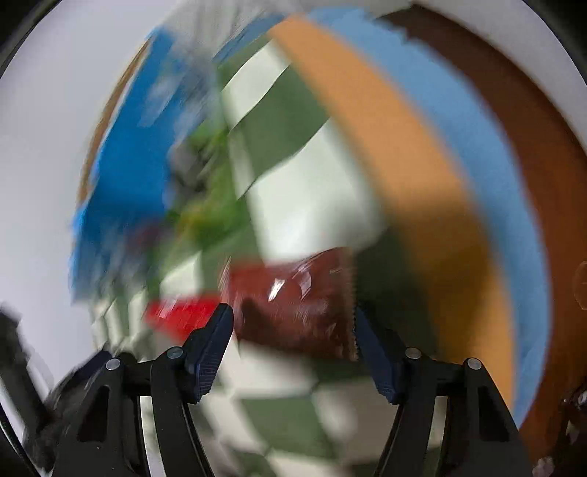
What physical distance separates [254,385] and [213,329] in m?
0.09

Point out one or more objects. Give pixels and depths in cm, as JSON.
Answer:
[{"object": "dark red snack packet", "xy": [308, 305], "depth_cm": 11.4}]

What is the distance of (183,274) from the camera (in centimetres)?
19.3

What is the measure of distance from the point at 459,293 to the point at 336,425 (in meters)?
0.11

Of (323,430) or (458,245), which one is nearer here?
(458,245)

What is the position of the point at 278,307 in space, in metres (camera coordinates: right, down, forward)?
(-0.006, 0.032, 0.123)

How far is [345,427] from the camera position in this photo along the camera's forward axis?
10.9cm

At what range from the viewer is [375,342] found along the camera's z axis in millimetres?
78

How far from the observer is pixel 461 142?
84 mm

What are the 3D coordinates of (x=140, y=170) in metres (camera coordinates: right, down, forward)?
(-0.078, -0.041, 0.094)

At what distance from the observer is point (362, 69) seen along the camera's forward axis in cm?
10.3

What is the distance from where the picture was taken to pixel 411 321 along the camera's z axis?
9.5 cm

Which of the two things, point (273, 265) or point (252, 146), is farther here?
point (252, 146)

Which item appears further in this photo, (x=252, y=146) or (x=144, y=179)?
(x=252, y=146)

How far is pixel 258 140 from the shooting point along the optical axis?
0.16 m

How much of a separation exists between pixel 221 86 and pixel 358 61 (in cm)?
16.1

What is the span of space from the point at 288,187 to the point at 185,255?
0.10m

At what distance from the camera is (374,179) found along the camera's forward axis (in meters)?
0.10
